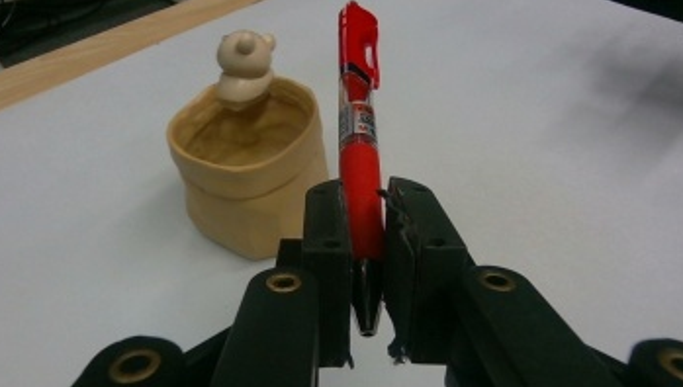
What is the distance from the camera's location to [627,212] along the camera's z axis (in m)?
0.282

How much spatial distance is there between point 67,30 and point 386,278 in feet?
6.494

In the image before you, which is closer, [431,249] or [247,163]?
[431,249]

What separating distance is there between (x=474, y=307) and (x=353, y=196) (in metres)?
0.045

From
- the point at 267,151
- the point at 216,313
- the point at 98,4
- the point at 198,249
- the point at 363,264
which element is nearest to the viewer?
the point at 363,264

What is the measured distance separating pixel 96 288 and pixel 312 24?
0.318m

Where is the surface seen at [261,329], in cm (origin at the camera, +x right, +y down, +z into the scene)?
(-1.2, 2.0, 6.1)

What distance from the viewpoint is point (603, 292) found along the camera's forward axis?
9.55 inches

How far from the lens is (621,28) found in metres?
0.447

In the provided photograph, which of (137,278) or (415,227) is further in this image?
(137,278)

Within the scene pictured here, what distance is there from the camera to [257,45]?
20.8 centimetres

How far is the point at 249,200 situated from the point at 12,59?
5.829 feet

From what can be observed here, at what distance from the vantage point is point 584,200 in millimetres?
288

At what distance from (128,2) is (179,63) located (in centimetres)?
173.9

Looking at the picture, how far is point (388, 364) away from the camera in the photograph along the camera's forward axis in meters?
0.211

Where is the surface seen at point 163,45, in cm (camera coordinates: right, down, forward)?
(-16.8, -13.9, 39.6)

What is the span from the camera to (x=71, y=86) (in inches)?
13.86

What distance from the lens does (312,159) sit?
0.707 ft

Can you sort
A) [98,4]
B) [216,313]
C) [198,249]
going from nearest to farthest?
1. [216,313]
2. [198,249]
3. [98,4]

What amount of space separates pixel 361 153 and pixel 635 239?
0.774ft

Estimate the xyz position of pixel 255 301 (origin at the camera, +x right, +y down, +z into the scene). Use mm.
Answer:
(-14, 17, 67)

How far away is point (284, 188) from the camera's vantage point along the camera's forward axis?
20.5cm
